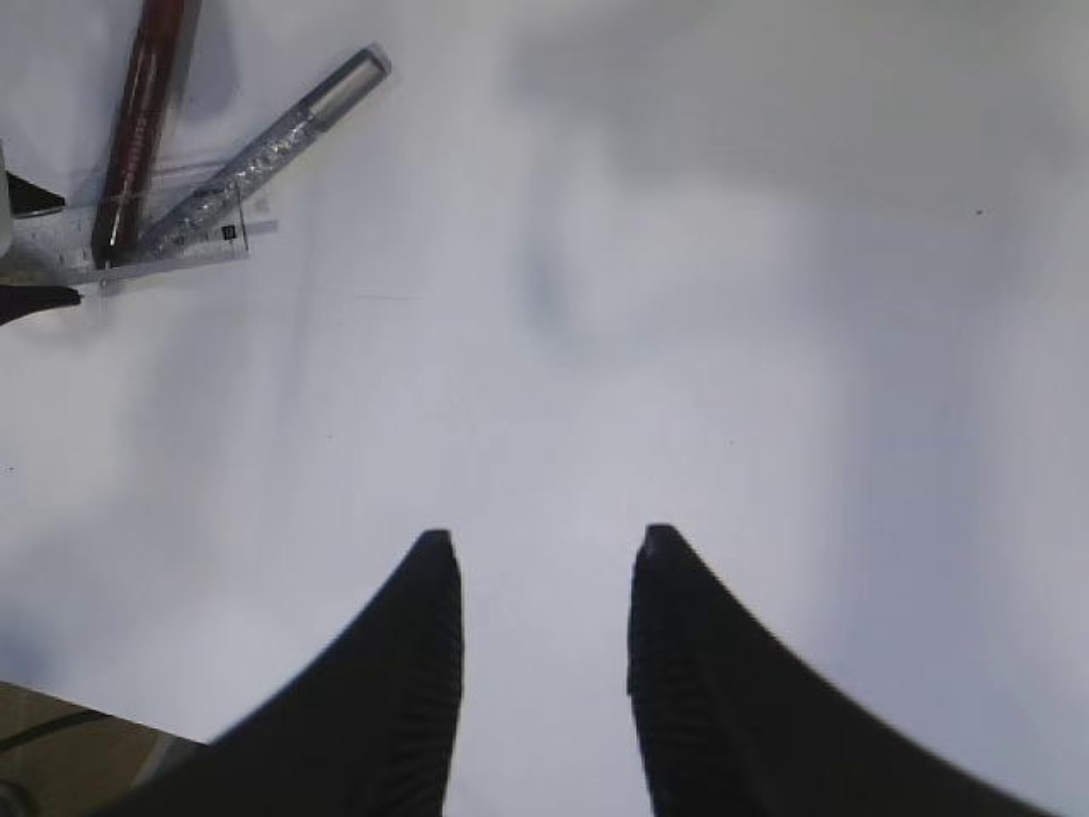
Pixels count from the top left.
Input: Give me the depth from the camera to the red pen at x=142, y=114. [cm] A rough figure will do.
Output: I'd say 32 cm.
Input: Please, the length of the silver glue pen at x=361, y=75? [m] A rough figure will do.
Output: 0.13 m.
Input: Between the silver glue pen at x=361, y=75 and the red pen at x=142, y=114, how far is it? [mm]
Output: My estimate is 91 mm.
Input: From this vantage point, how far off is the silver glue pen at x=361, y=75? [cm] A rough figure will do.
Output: About 31 cm from the camera.
